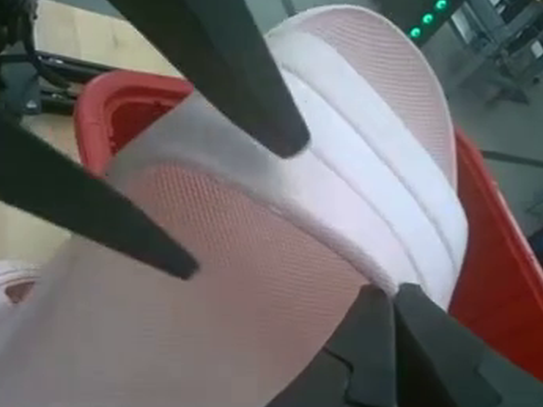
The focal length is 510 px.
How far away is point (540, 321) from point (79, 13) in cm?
69.6

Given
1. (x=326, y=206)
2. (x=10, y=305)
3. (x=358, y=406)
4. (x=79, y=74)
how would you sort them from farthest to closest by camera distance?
(x=79, y=74) > (x=10, y=305) > (x=326, y=206) > (x=358, y=406)

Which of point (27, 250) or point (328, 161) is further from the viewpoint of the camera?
point (27, 250)

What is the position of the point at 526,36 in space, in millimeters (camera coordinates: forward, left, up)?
(3292, -1707, 1120)

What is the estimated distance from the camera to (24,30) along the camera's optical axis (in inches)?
20.67

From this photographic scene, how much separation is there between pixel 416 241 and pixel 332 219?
0.031 meters

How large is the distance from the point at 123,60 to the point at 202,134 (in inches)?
25.83

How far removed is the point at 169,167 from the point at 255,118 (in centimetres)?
2.9

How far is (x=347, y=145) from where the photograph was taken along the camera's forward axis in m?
0.129

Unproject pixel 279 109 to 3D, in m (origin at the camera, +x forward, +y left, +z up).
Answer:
(0.092, -0.002, 0.017)

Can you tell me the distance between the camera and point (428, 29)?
11.253 ft

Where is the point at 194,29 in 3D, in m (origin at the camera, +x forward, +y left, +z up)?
(0.087, 0.012, 0.028)

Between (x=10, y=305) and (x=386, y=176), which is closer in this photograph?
(x=386, y=176)

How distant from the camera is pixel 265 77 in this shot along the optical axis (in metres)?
0.090

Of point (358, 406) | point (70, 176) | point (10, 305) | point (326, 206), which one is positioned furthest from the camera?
point (10, 305)

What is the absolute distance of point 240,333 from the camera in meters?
0.133

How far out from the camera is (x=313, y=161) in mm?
120

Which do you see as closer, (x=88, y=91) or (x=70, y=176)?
(x=70, y=176)

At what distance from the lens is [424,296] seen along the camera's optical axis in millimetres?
96

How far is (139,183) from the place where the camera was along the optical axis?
11.8cm

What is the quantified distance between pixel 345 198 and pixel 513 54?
3.826 metres

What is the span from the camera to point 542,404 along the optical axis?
0.056 metres

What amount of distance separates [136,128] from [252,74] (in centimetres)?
36.0
